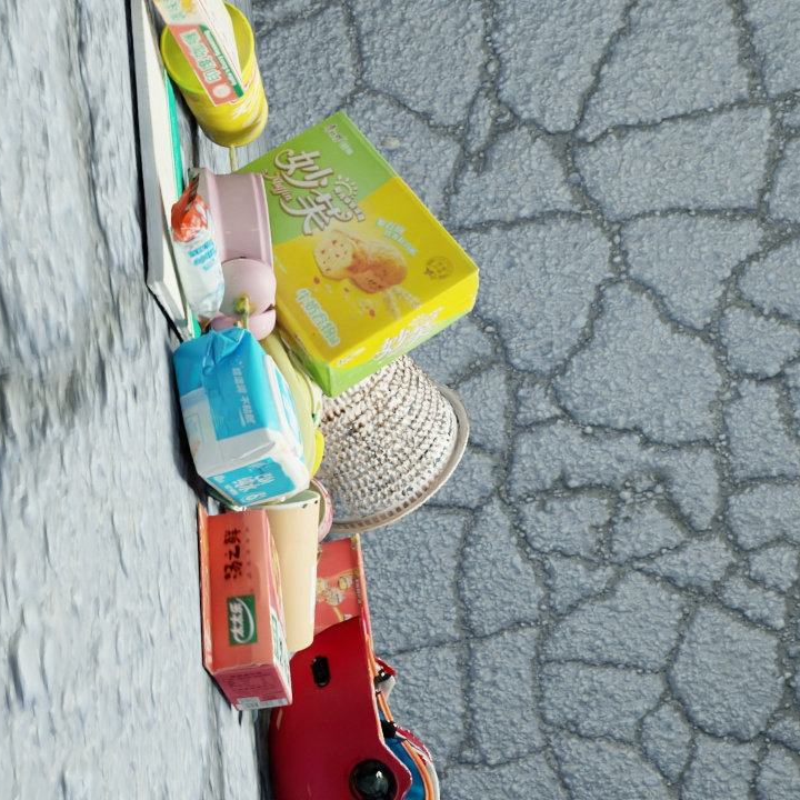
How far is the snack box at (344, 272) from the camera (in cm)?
88.4
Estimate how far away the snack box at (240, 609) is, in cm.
70.6
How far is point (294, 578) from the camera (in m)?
0.788
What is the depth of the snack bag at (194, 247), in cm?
63.4
